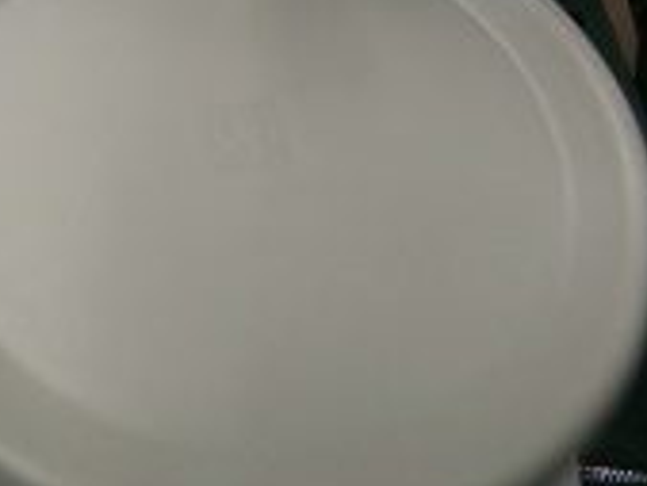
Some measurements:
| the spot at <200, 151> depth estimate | 8.2 centimeters. |
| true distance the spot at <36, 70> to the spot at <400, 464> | 5.2 centimeters. |
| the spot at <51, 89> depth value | 8.1 centimeters. |
